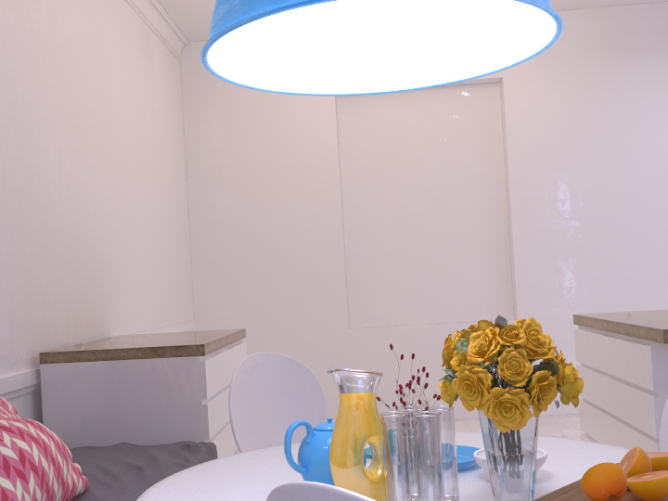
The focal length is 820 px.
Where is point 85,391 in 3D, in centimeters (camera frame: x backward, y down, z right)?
(-314, 54, -96)

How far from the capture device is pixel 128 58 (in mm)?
4829

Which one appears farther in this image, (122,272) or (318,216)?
(318,216)

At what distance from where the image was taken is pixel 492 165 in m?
6.23

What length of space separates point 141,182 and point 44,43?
148 centimetres

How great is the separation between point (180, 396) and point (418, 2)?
79.5 inches

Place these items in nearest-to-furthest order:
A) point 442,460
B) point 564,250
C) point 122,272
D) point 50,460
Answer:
point 442,460
point 50,460
point 122,272
point 564,250

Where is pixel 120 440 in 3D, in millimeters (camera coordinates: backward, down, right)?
(-3122, 731, -824)

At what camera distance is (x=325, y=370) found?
609 centimetres

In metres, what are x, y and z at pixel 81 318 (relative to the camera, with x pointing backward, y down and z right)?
(-3.75, 0.32, -1.17)

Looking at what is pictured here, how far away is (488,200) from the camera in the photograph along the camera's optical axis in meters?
6.22

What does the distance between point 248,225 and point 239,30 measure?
15.6 feet

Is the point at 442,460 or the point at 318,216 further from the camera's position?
the point at 318,216

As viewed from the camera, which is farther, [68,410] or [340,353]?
[340,353]

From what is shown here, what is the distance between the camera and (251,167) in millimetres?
6168

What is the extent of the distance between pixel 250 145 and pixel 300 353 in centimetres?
160

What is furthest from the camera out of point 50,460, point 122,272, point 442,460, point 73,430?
point 122,272

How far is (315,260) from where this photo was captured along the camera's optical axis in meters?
6.12

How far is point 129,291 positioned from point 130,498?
95.7 inches

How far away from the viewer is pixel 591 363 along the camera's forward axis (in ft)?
11.5

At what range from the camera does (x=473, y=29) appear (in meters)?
1.51

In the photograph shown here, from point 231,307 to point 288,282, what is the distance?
467 millimetres

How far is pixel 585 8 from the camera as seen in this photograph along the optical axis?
6100 millimetres
